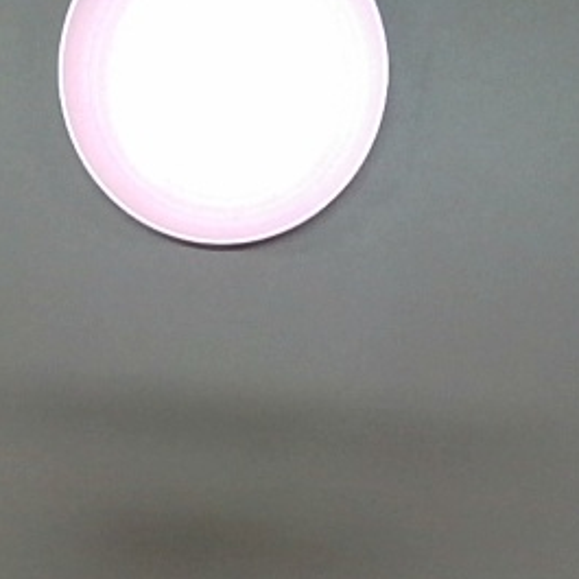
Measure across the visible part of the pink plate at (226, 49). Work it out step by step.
Actual span ≈ 19.7 cm
Opposite edges: (60, 69), (387, 69)
Span in the image = 387 − 60 = 327 px
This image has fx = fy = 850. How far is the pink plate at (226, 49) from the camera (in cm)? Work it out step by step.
Depth = focal length × actual span / span in the image = 850 × 19.7 / 327 = 51.2 cm
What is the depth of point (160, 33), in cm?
51.9
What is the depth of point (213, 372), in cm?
56.7
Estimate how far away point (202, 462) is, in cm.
57.9
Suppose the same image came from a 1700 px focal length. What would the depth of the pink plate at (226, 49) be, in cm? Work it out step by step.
Depth = focal length × actual span / span in the image = 1700 × 19.7 / 327 = 102.4 cm
